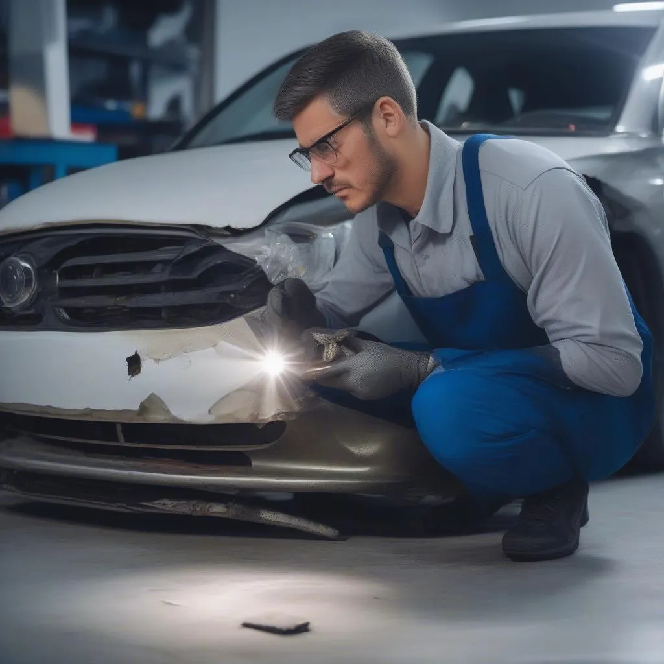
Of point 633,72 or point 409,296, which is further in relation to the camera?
point 633,72

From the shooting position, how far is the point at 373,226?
2.63 meters

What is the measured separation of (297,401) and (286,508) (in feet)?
1.96

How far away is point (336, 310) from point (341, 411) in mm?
328

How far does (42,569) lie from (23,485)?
48cm

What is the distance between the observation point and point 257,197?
2582 mm

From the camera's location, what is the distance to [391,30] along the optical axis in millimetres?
3961

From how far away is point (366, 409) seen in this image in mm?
2451

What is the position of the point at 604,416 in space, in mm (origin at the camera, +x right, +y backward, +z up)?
(555, -2402, -173)

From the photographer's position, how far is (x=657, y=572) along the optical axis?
231 cm

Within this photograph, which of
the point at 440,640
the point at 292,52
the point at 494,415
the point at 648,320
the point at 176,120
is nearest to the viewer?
the point at 440,640

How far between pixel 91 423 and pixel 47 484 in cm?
21

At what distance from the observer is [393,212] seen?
257cm

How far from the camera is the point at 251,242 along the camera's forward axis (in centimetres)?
250

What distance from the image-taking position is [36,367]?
264cm

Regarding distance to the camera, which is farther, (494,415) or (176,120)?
(176,120)

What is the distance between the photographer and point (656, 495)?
3.07 metres

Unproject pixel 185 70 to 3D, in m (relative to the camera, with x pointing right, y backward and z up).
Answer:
(-1.44, -11.55, 2.57)

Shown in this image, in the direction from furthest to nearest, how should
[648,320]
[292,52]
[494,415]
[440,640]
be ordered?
[292,52] → [648,320] → [494,415] → [440,640]

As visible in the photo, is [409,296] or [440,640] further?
[409,296]

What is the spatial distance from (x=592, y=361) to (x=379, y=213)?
0.61 m

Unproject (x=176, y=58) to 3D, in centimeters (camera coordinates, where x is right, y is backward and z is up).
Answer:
(-147, -1112, 259)

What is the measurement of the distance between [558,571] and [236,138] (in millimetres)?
1822
